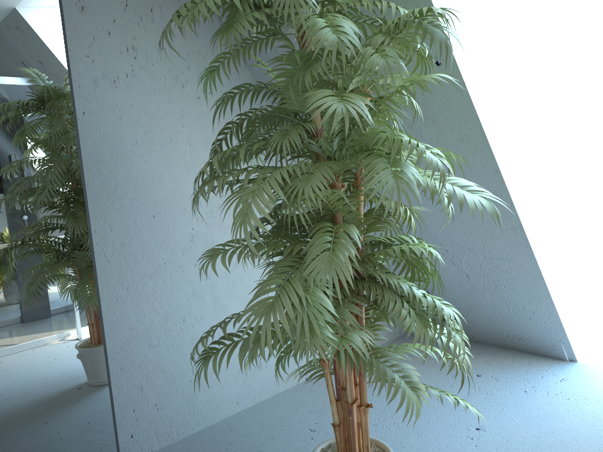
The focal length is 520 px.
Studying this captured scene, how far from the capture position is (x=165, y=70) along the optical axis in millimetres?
2403

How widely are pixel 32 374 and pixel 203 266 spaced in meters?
1.10

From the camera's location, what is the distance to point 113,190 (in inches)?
88.6

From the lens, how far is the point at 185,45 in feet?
8.11

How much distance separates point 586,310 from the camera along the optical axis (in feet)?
10.1

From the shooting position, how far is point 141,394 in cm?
236

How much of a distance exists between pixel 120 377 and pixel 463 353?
1506 mm

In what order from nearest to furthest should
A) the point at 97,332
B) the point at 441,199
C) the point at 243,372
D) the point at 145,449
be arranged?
the point at 441,199 → the point at 97,332 → the point at 145,449 → the point at 243,372

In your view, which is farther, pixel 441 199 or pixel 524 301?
pixel 524 301

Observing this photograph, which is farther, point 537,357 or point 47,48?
point 537,357

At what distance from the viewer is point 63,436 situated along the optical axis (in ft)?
7.03

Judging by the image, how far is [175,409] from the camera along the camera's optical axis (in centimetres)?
248

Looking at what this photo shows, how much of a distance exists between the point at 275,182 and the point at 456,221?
1.64 meters

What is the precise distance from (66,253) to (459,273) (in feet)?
6.80

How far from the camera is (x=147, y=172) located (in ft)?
7.72

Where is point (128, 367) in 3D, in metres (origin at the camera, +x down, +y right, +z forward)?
(0.63, -0.77, 2.31)

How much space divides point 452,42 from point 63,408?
7.00 ft

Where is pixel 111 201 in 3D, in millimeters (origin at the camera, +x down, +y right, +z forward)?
(-105, -817, 2240)

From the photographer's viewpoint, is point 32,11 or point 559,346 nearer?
point 32,11

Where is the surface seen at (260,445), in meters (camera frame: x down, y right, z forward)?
(1.00, -0.19, 2.39)

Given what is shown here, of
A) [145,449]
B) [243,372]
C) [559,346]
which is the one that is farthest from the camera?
[559,346]

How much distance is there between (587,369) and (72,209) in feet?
9.10

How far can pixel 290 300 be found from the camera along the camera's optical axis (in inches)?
51.6
